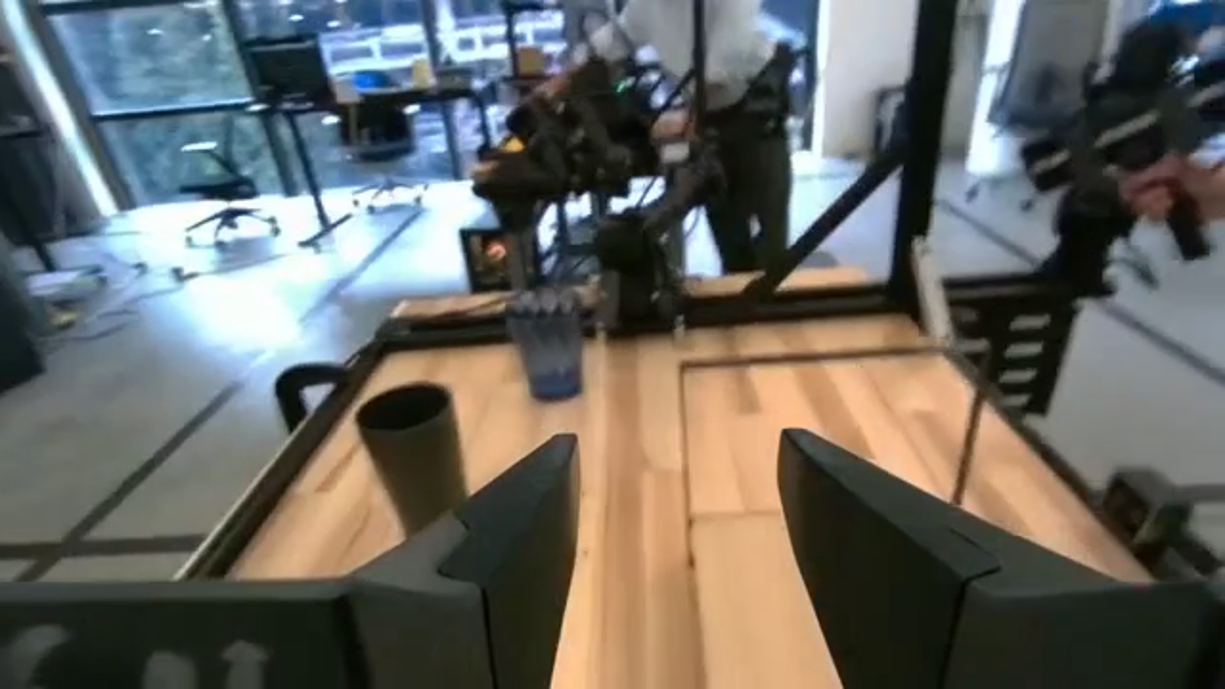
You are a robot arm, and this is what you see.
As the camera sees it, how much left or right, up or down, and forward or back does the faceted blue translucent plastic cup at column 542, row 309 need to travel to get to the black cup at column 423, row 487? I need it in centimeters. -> 6.4 centimetres to the left, 15.5 centimetres down, 23.7 centimetres back
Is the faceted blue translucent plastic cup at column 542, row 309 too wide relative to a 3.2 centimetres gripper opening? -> Yes
